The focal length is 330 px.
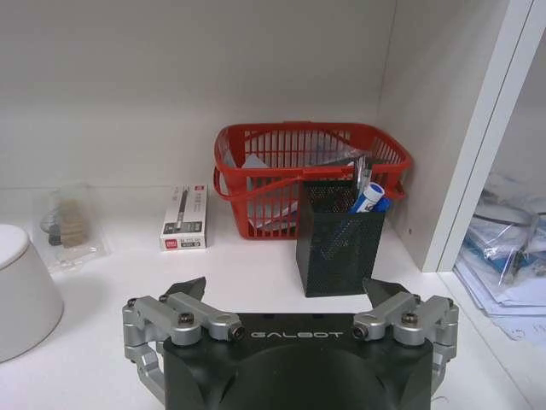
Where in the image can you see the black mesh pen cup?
(340, 240)

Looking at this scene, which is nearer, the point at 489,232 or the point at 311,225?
the point at 311,225

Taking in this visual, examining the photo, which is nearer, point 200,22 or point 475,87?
point 475,87

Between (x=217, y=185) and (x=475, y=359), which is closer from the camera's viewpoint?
(x=475, y=359)

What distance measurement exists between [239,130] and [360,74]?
20.6 cm

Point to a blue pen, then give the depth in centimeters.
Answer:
(367, 196), 31.1 centimeters

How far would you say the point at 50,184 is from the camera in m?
0.575

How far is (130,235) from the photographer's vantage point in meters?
0.463

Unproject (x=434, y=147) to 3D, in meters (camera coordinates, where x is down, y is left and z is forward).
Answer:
(-0.068, -0.187, 0.375)

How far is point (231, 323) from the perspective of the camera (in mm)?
121

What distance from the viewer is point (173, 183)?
1.931 ft

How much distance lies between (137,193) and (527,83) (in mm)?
669

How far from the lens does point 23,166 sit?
21.90 inches

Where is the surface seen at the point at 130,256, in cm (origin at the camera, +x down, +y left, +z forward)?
(6.3, 17.6, 42.5)

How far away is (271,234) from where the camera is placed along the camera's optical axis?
0.450 m

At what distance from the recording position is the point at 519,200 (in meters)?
0.524

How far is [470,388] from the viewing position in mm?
284

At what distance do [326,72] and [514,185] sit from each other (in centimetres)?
39.3

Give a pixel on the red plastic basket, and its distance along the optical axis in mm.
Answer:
[257, 154], 550 mm

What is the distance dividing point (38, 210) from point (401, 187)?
530 millimetres
